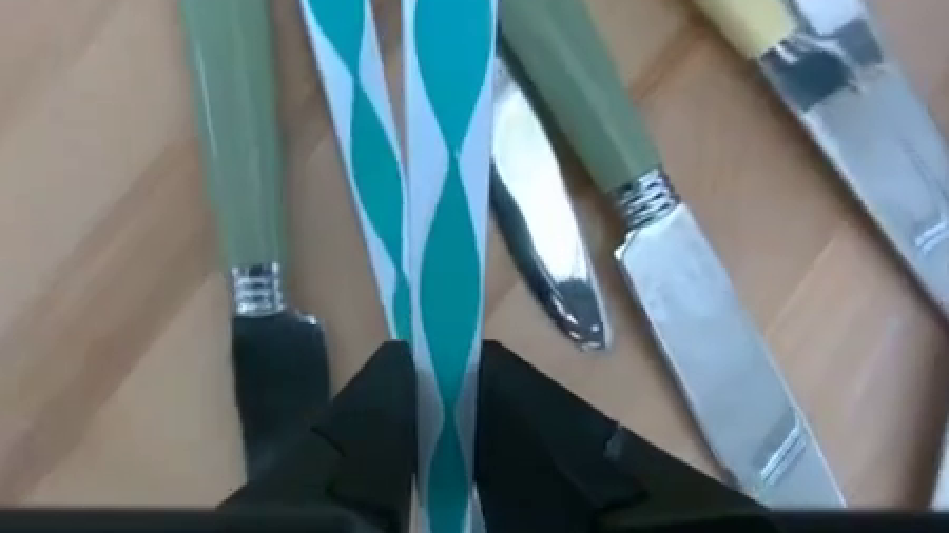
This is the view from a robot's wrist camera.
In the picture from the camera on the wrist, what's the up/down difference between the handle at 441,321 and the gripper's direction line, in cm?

up by 1.6 centimetres

